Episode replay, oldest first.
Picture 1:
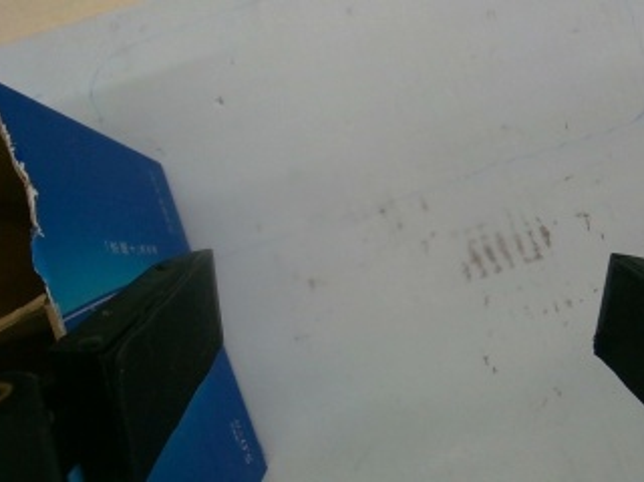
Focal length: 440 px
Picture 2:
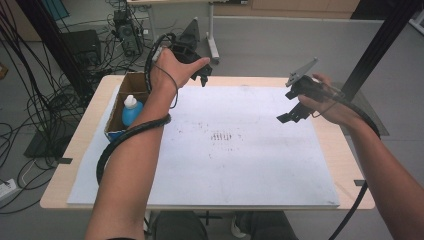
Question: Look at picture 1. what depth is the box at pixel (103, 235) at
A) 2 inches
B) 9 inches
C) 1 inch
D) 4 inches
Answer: B)

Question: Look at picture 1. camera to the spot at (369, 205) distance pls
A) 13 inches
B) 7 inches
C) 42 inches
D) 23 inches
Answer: A)

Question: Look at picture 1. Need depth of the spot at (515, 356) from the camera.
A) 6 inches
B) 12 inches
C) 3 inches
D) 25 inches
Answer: B)

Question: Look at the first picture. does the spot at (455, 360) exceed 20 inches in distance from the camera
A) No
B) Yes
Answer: A)

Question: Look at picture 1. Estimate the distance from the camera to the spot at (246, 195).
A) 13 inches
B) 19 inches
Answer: A)

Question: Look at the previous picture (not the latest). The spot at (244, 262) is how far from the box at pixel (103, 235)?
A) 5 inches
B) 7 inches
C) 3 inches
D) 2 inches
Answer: A)

